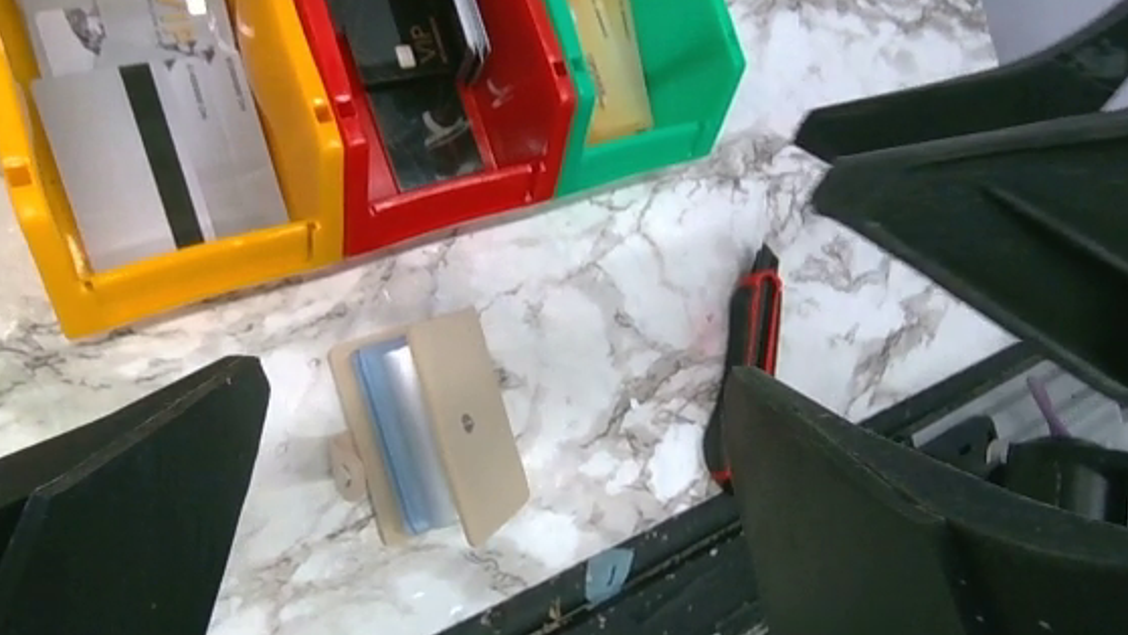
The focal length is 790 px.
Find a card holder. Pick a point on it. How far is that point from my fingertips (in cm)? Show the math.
Where the fingertips would meet: pixel (484, 386), depth: about 14.9 cm
Card holder: pixel (429, 449), depth: about 37.7 cm
Forward = object depth - fingertip depth = 37.7 - 14.9 = 22.8 cm
Right of the fingertips: about -3.6 cm
Down from the fingertips: about 5.9 cm
Distance = sqrt(forward^2 + right^2 + down^2) = sqrt(22.8^2 + (-3.6)^2 + 5.9^2) = 23.8 cm
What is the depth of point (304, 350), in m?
0.389
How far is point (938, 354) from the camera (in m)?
0.618
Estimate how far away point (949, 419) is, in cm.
61.4
